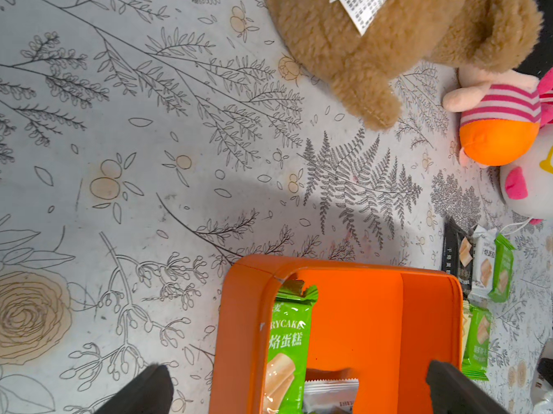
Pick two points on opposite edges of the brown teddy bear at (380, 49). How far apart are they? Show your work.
Physical size: about 18.1 cm
Edges: (289, 49), (532, 49)
Apparent size = 532 - 289 = 243 px
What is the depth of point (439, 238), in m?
0.321
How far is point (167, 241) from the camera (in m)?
0.161
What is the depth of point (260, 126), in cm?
19.6
